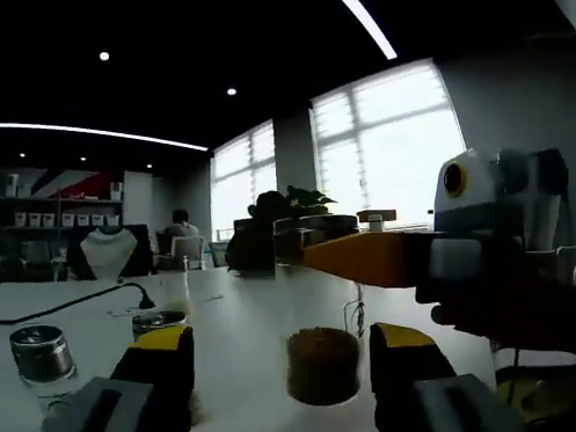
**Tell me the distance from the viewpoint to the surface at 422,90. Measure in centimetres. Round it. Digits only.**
204

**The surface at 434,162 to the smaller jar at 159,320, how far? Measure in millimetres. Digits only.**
2479

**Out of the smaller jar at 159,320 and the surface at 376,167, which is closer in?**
smaller jar at 159,320

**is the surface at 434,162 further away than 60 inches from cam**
yes

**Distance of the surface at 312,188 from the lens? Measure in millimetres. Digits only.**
2884

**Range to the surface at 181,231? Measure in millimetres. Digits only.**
2628

